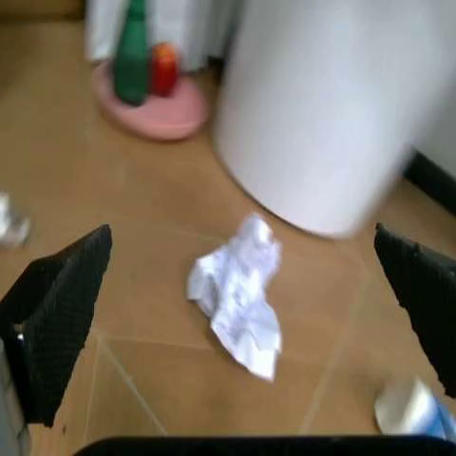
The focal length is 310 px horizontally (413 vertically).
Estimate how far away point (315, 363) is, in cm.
38.6
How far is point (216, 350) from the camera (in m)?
0.349
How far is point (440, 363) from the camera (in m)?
0.093
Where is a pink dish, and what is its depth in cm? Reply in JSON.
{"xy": [171, 118], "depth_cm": 55.5}
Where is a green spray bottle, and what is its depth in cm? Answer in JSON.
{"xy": [129, 70], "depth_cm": 53.7}
